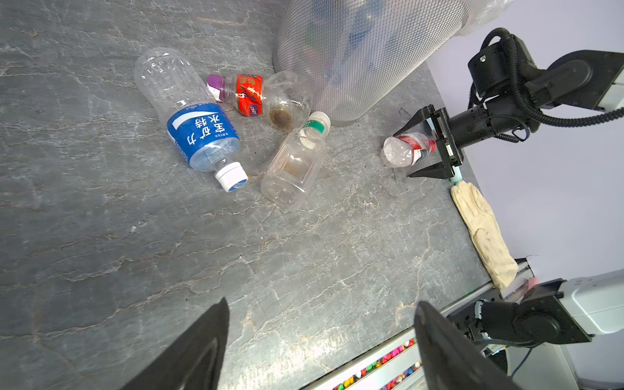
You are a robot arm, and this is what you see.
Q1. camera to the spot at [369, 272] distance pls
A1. 35.1 cm

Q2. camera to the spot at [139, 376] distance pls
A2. 5.9 cm

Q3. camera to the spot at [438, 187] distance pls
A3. 52.6 cm

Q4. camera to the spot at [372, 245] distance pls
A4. 37.1 cm

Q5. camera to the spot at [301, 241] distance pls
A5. 31.3 cm

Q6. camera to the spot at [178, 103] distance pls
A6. 23.9 cm

